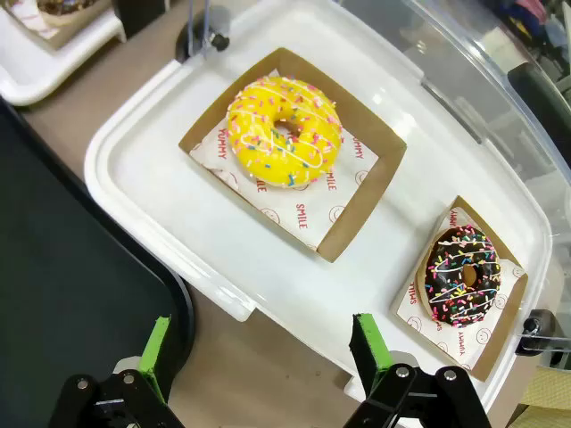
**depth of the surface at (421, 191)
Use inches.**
12 in.

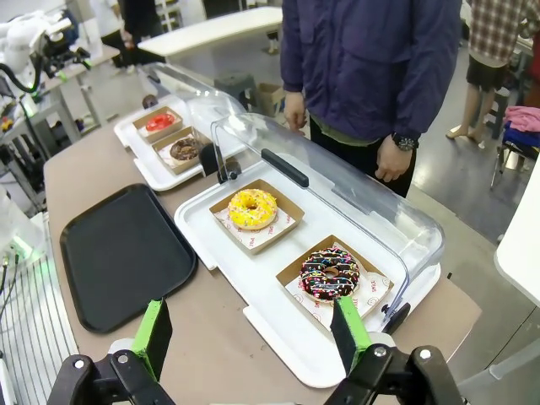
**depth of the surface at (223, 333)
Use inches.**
18 in.

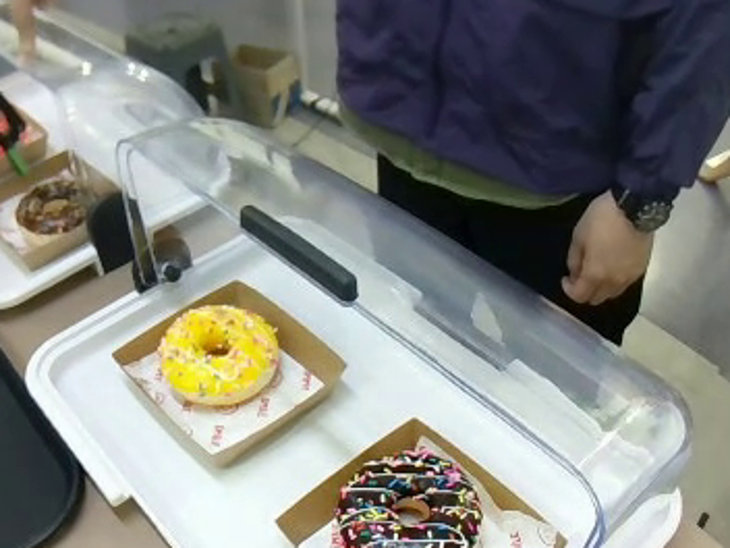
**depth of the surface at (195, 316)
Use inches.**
23 in.

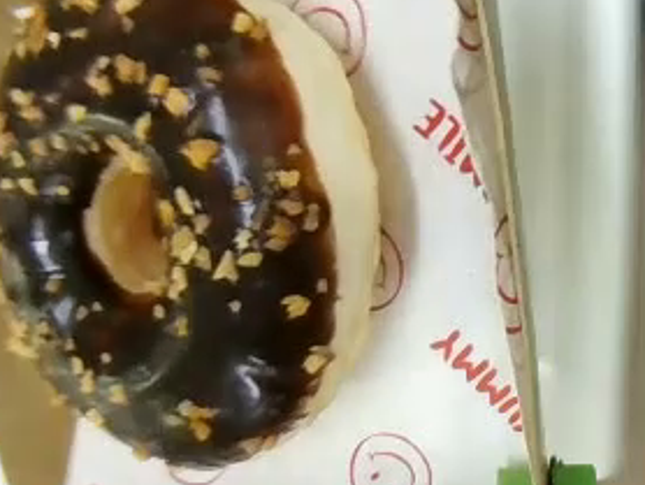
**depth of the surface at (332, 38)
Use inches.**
6 in.

